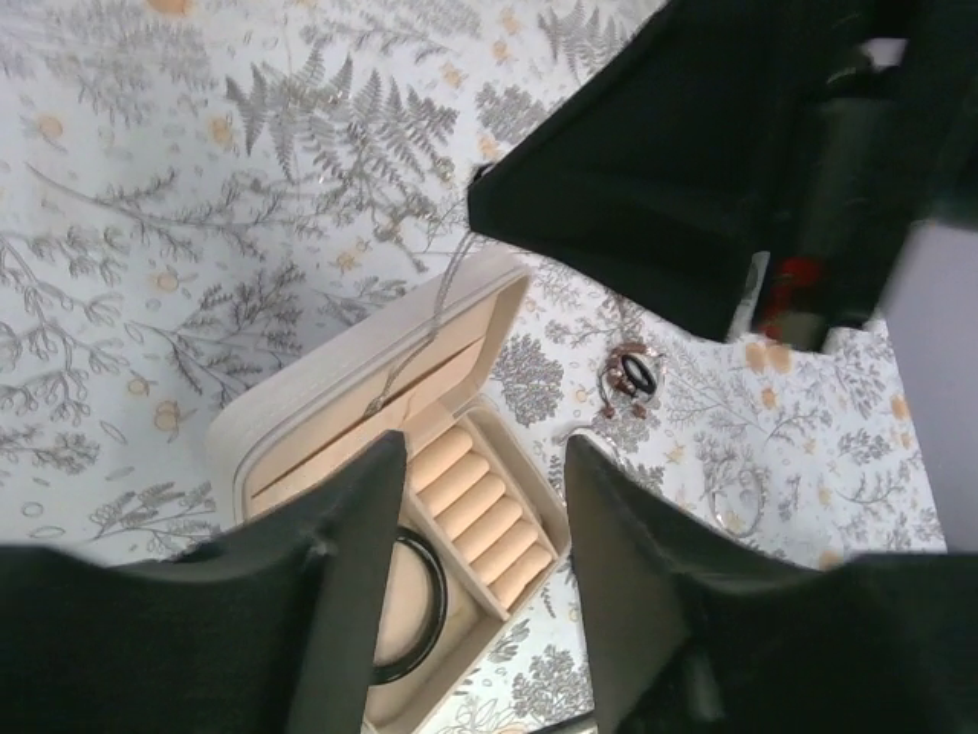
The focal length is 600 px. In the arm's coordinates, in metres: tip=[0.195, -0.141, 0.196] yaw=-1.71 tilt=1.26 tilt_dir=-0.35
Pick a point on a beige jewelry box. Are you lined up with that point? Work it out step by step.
Beige jewelry box: at (294, 428)
Going straight down, the gripper lands at: (287, 512)
Gap right in the image: about -0.030 m
Gap up in the image: about 0.014 m
Image right, in the arm's axes = (cos(yaw), sin(yaw)) = (cos(-1.71), sin(-1.71)) = (-0.139, -0.990)
Image up, in the arm's axes = (-sin(yaw), cos(yaw)) = (0.990, -0.139)
Move = gap right * image right + gap up * image up = -0.030 * (-0.139, -0.990) + 0.014 * (0.990, -0.139) = (0.018, 0.028) m
New position = tip + move = (0.195, -0.141) + (0.018, 0.028) = (0.213, -0.113) m
Distance to move = sqrt(0.018^2 + 0.028^2) = 0.033 m
Lined up (within 0.02 m)? 0.033 >= 0.02, so no
